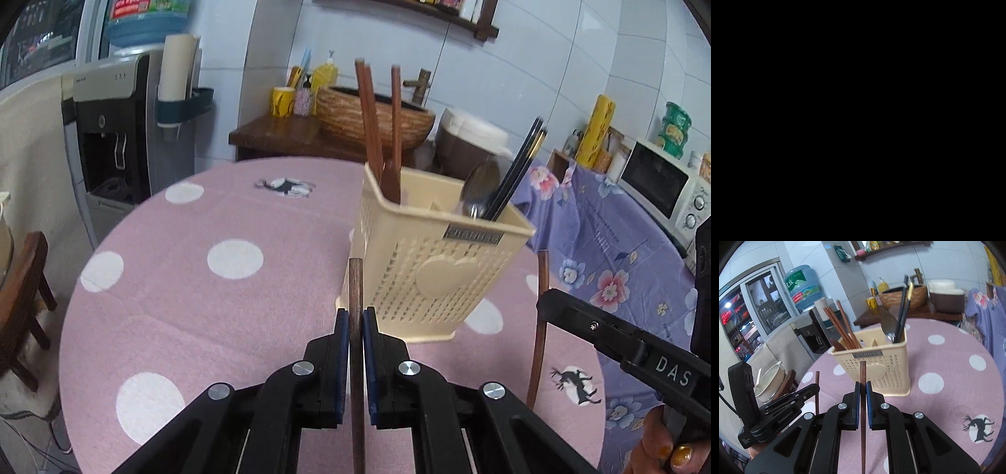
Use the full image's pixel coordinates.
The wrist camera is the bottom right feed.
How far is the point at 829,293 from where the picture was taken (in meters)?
0.818

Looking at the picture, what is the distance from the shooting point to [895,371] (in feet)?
0.639

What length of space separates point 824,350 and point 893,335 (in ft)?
3.009

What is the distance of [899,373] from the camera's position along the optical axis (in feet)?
0.646

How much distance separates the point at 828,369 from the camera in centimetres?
45.7

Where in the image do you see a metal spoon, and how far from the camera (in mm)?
[889, 327], 202 mm

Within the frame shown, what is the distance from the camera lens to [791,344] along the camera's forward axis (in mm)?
885

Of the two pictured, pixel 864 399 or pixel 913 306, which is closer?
pixel 864 399

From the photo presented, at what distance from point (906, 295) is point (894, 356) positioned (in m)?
0.111

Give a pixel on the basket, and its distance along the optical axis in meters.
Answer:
(880, 370), 0.202 meters

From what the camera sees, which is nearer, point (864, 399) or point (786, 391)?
point (864, 399)

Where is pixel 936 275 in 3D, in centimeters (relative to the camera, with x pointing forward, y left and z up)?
(60.6, -64.7, 71.0)

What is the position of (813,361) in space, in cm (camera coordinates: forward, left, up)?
(111.1, 53.4, -5.5)

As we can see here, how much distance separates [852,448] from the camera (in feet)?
0.591

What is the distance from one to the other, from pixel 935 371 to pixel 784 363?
1.085m

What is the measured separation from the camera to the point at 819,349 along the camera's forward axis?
3.436 ft

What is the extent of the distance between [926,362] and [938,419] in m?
0.176

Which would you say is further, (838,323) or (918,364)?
(918,364)

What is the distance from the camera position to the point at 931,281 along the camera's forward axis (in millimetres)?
453
